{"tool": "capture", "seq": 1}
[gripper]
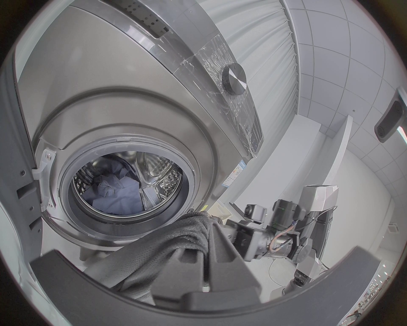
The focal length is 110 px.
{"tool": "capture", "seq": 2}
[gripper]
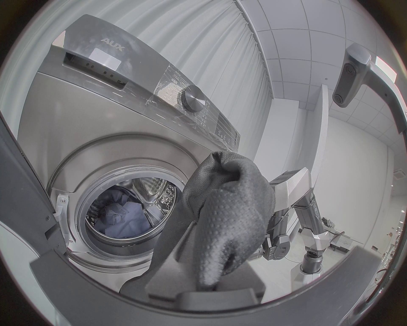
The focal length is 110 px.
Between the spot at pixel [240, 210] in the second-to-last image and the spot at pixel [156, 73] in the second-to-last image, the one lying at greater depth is the spot at pixel [240, 210] in the second-to-last image.
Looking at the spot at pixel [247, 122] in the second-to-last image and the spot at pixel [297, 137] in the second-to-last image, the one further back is the spot at pixel [297, 137] in the second-to-last image.
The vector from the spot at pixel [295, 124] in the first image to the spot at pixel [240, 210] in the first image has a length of 252 centimetres.
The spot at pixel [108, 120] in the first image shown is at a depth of 11 centimetres.
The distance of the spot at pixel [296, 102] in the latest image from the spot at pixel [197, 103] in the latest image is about 337 centimetres.
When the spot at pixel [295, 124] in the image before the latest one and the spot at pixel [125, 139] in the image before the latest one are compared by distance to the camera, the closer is the spot at pixel [125, 139] in the image before the latest one.
